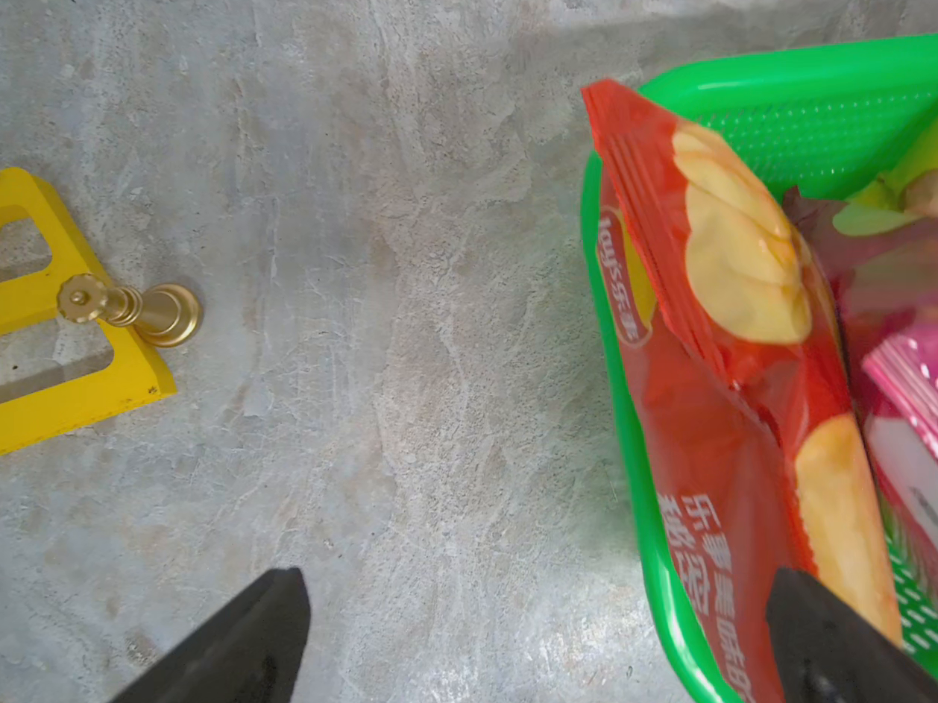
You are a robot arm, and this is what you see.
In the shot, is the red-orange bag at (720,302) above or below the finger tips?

Above

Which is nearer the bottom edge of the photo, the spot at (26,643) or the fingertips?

The spot at (26,643)

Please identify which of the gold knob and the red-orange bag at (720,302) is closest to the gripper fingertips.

The red-orange bag

